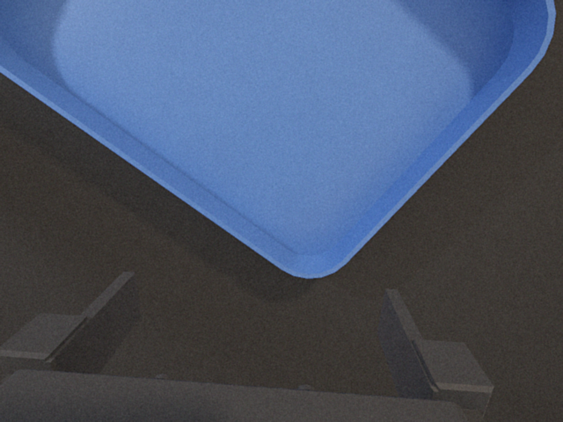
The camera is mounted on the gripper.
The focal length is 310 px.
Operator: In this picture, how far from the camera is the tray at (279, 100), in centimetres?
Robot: 21.6
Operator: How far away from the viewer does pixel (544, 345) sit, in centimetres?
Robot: 27.5
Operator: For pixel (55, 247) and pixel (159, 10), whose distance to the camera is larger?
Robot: pixel (55, 247)
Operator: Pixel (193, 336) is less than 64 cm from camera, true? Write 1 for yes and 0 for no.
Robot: 1
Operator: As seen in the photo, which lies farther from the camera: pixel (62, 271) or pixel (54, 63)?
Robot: pixel (62, 271)
